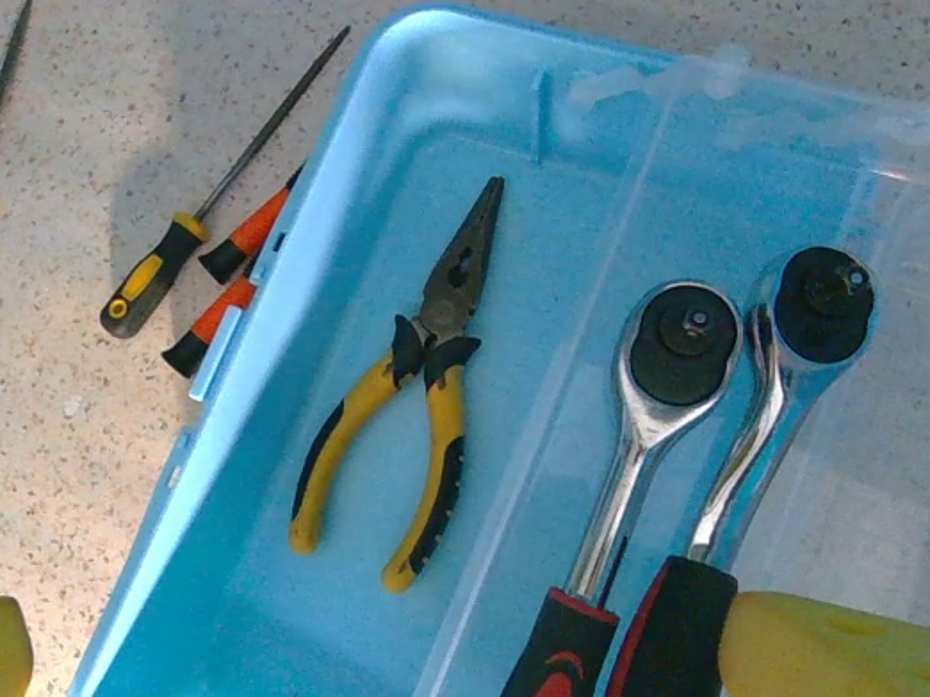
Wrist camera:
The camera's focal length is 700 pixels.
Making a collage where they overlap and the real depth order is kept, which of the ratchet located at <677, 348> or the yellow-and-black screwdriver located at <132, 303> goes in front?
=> the ratchet
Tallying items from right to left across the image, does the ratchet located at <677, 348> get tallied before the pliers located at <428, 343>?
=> yes
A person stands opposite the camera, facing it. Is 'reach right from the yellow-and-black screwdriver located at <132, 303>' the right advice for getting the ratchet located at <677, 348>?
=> no
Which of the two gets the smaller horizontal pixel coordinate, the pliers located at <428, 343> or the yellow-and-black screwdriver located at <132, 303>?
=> the yellow-and-black screwdriver
